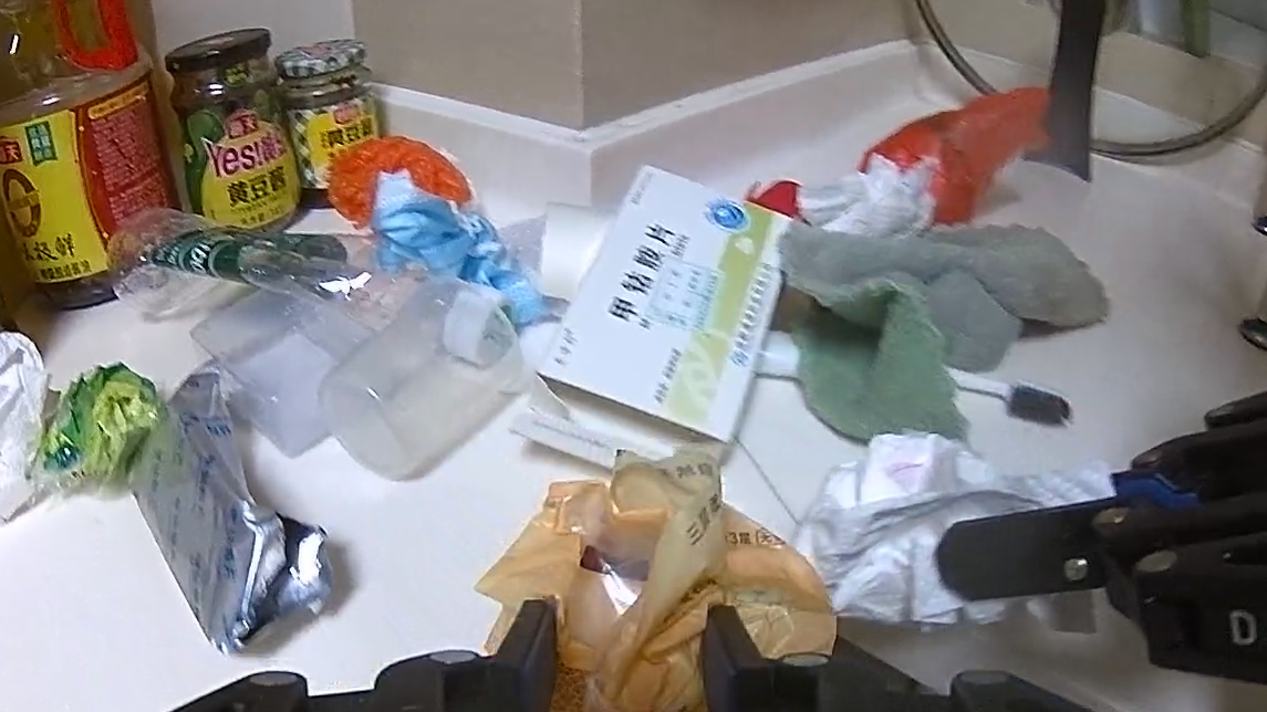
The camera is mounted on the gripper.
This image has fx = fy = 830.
To put the foil pouch where the paper towel at pixel <889, 517> is, should it go right or left in the photo?
right
What depth direction, closer to the camera or farther from it, takes the crumpled yellow plastic wrapper to the grey-green cloth at pixel <920, 307>?
farther
relative to the grey-green cloth at pixel <920, 307>, is the white medicine box at pixel <665, 307> left or right in the picture?
left
In this wrist-camera image, is the foil pouch closer to the camera than the crumpled yellow plastic wrapper or farther from it?
farther
Compared to the crumpled yellow plastic wrapper, is the paper towel at pixel <889, 517> more to the left or to the right in this photo?
right
Would getting the crumpled yellow plastic wrapper to the white medicine box at pixel <665, 307> involve moving it closer to the camera or farther from the camera?
farther
